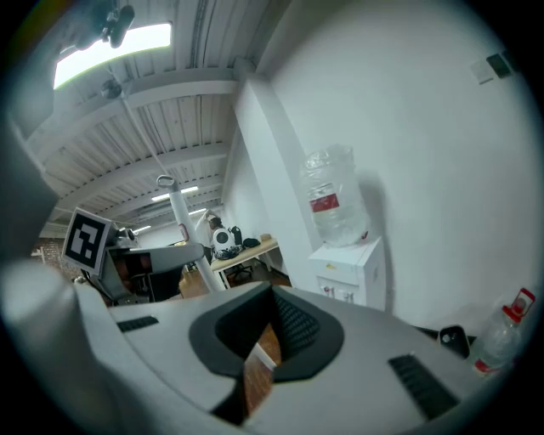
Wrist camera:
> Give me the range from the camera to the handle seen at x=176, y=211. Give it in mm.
173 millimetres
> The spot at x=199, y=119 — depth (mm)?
1761 millimetres
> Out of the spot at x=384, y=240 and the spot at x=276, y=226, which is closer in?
the spot at x=384, y=240
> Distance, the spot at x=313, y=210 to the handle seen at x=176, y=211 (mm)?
547 millimetres
